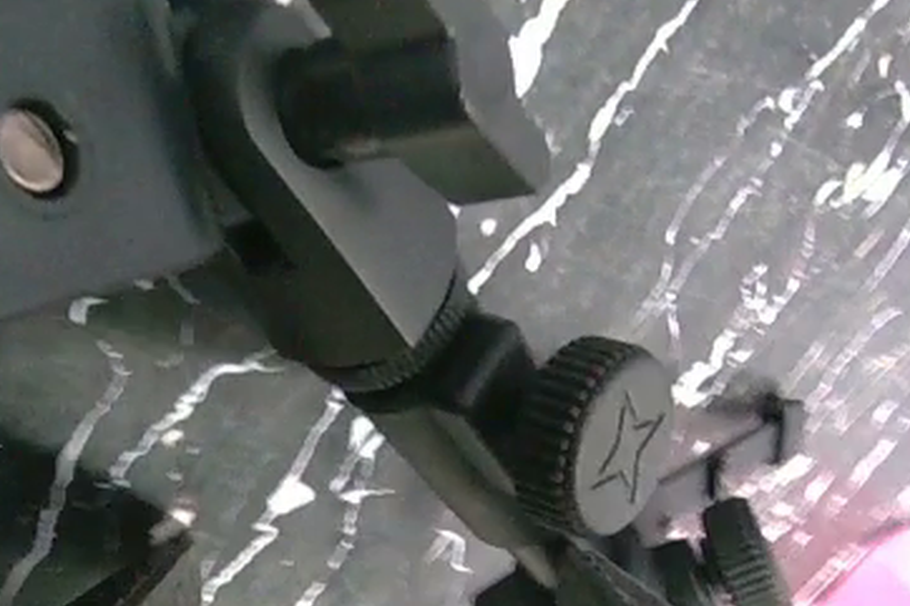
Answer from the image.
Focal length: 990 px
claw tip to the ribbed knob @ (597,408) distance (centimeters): 4.9
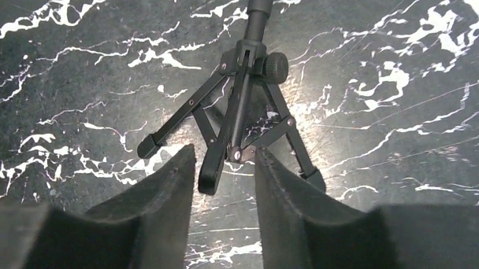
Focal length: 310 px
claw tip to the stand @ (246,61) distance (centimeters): 9.0
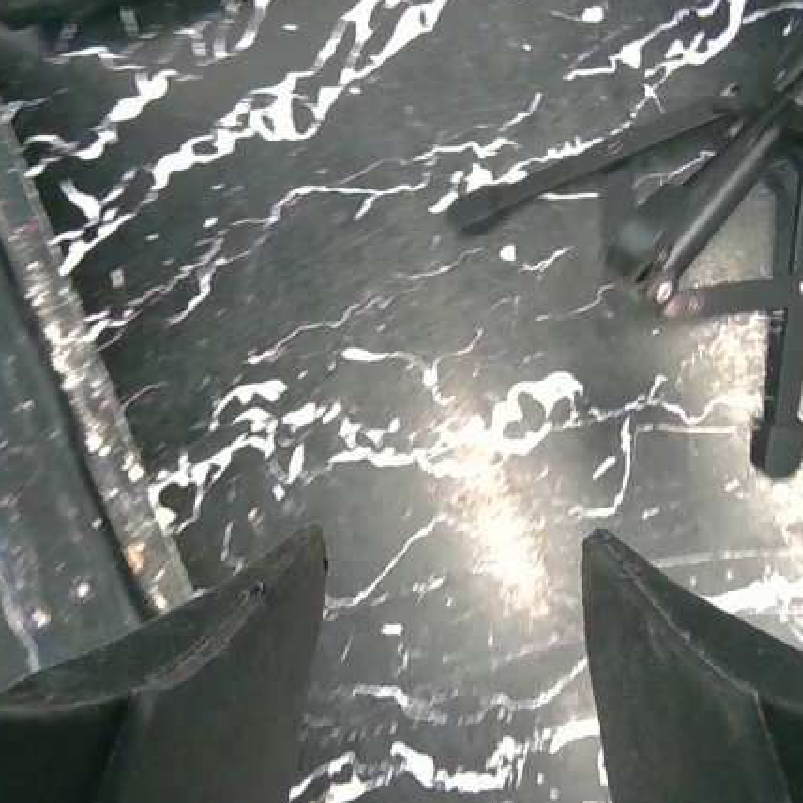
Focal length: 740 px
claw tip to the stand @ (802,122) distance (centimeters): 17.5
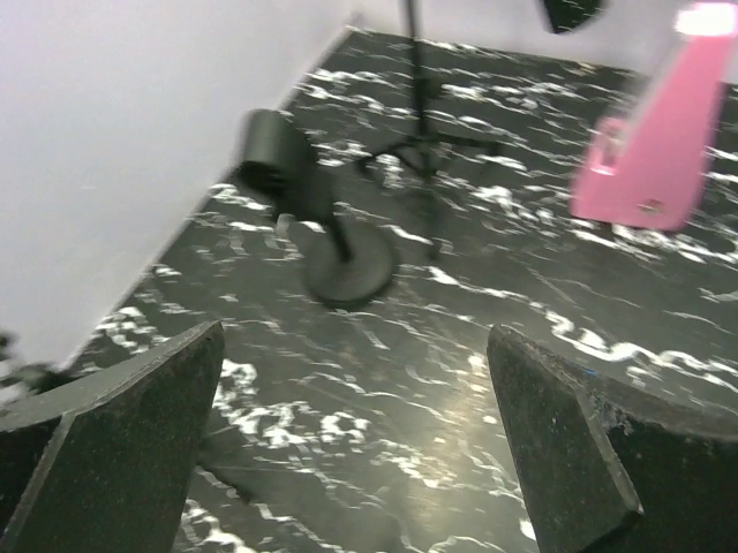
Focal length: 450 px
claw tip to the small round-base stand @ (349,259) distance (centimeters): 35.2
